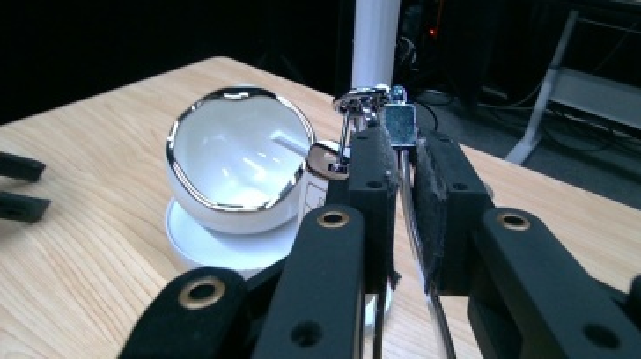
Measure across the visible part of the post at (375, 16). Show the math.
Actual span ≈ 2.1 cm
Endpoints: (354, 15), (398, 18)
Span in the image = √((398 - 354)² + (18 - 15)²) = 44 px
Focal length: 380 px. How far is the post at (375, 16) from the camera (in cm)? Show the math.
Distance from the camera = focal length · actual span / span in the image = 380 · 2.1 / 44 = 18.1 cm
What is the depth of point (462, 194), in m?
0.08
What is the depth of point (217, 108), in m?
0.34
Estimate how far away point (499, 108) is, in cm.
204.4
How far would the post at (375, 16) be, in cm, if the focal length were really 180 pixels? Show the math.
Distance from the camera = focal length · actual span / span in the image = 180 · 2.1 / 44 = 8.6 cm
